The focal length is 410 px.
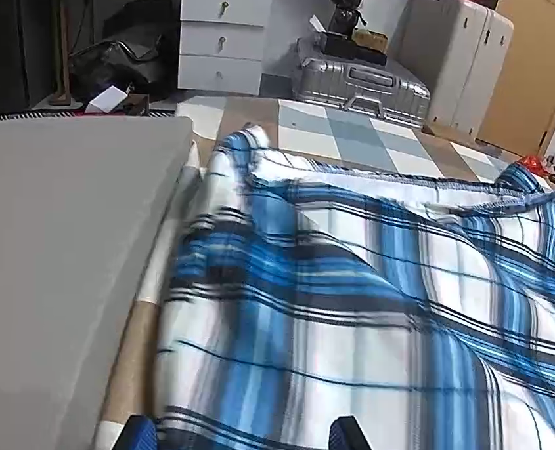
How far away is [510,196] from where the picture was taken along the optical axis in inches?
12.53

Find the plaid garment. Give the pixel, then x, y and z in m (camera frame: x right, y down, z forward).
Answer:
(439, 325), at (0.070, 0.040, 0.163)

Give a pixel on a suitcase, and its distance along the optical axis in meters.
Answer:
(363, 85), 1.344 meters

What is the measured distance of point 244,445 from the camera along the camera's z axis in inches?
4.63

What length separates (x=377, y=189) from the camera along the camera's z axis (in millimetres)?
280

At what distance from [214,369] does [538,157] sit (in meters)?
2.593

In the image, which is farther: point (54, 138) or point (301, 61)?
point (301, 61)

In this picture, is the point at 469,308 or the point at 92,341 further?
the point at 469,308

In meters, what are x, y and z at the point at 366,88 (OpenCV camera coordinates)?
(0.309, -0.485, 1.350)

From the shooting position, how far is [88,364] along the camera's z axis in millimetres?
134

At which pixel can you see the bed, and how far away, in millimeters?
(347, 131), 464 millimeters

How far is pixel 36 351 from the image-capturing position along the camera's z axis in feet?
0.405

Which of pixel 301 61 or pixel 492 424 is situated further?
pixel 301 61

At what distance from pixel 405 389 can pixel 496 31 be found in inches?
68.73

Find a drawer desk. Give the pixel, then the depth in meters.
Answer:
(222,7), 1.374 meters

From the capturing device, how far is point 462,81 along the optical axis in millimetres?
1500

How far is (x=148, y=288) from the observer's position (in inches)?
7.10

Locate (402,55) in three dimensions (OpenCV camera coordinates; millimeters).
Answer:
(595, -843, 1789)

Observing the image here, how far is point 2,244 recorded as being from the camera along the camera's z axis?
0.167 m

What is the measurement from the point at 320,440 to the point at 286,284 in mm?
67

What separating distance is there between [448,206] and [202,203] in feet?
0.610
